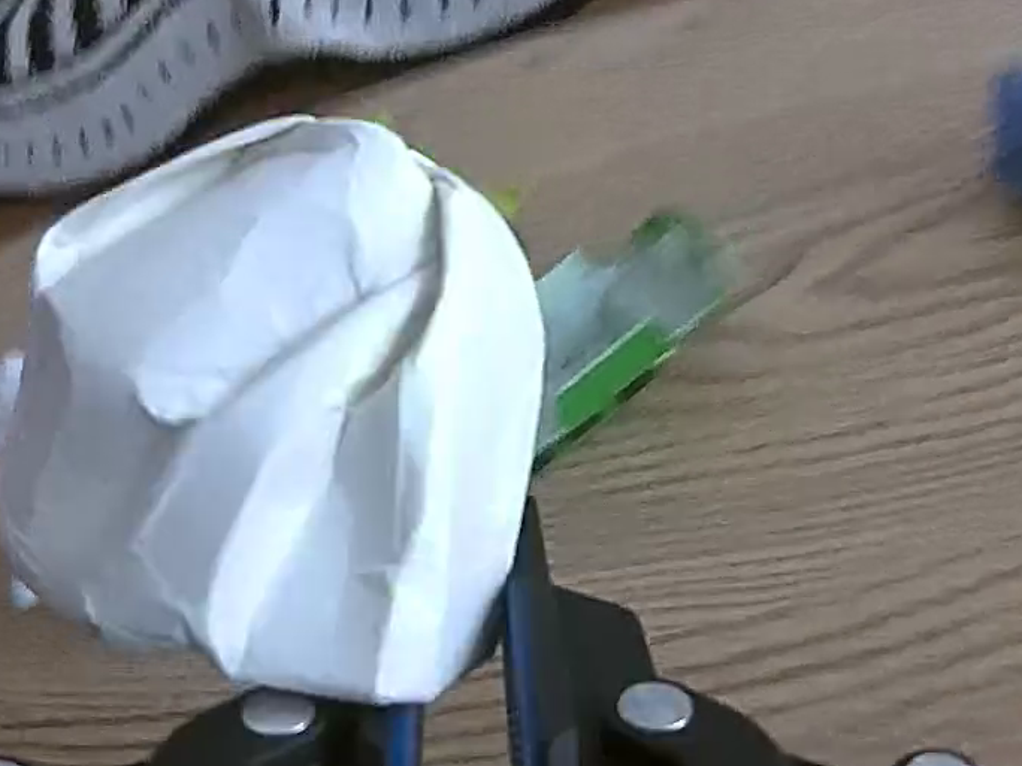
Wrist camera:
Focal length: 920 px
Q1. Sharing only one half of the picture, right or left, which half would mostly show the crumpled white paper wad?
A1. left

Q2. To move the crumpled white paper wad toward the frame edge it is already nearest, should the wrist yaw right or left?
A2. right

